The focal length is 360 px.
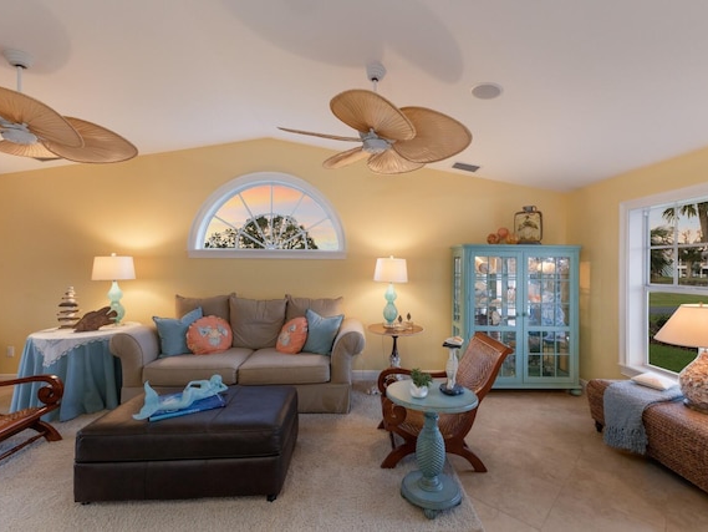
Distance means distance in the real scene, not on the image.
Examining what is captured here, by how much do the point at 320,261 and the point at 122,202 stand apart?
7.64 ft

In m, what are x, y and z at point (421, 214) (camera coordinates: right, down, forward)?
(0.80, -0.60, 4.23)

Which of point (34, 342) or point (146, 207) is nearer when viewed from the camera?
point (34, 342)

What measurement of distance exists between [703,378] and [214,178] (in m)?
4.62

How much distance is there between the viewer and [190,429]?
2.04 meters

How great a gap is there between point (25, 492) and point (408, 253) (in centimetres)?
361

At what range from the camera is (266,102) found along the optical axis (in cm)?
319

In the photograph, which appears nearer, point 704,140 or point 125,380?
point 704,140

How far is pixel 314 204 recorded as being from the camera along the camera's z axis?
4.32 metres

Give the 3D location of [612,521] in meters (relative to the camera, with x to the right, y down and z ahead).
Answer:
(1.36, 1.34, 1.85)

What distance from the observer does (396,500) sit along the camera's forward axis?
6.63 ft

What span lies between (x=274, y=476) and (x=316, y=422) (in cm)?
103

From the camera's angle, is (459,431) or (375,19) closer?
(375,19)

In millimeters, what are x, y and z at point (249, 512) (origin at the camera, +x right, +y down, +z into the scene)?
(-557, 1319, 1939)

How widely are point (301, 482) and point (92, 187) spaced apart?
3.93 metres

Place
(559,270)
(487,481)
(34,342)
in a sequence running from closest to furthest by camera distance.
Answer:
(487,481), (34,342), (559,270)

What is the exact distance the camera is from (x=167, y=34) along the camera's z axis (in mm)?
2235

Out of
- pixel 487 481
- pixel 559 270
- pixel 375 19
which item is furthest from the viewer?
pixel 559 270

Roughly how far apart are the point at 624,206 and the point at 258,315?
3.71 meters

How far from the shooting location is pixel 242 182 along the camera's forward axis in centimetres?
421

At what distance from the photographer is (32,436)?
2.77 metres

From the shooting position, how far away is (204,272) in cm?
418

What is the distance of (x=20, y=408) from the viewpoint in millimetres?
3056
